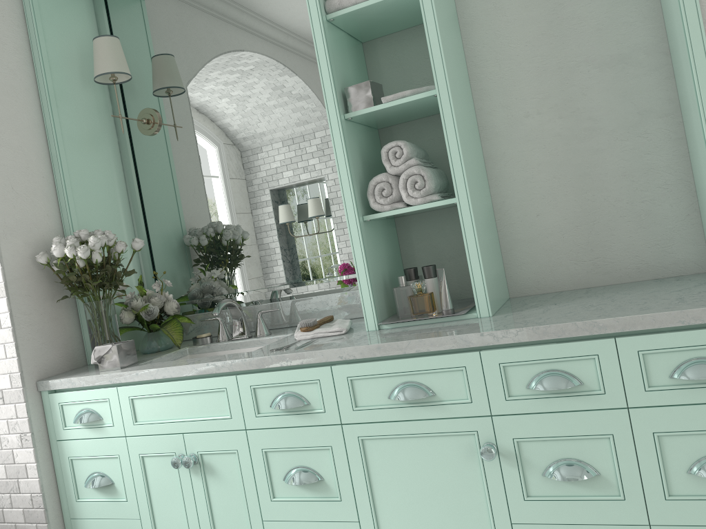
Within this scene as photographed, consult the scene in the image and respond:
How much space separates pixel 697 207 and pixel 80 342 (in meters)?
2.80

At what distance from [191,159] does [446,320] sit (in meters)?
1.67

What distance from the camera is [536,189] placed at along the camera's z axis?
2558 millimetres

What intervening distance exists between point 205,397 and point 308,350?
1.66 ft

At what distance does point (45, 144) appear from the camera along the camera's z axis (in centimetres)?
300

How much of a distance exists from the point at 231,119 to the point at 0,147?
105 cm

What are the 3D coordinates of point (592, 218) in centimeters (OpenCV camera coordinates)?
(97, -8, 248)

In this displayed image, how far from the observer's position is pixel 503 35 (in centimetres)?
257

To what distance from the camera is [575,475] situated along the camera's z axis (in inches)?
72.4

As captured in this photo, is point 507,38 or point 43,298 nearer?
point 507,38

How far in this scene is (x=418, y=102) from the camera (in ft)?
7.86

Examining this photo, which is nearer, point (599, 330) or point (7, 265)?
point (599, 330)

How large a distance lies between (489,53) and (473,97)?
19 cm

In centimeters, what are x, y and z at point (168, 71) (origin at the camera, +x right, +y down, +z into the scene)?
(-97, -88, 323)

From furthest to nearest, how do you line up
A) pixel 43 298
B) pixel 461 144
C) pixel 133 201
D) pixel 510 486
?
pixel 133 201 → pixel 43 298 → pixel 461 144 → pixel 510 486

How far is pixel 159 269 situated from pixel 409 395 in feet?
6.03

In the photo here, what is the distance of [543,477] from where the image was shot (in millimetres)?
1916

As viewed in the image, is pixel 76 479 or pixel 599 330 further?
pixel 76 479

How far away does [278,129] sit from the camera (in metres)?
3.00

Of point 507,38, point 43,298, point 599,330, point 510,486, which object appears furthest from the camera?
point 43,298

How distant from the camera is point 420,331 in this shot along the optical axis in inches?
85.9

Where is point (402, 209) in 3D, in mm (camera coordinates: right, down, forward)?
(194, -116, 2372)

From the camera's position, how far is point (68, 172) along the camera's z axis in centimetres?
302
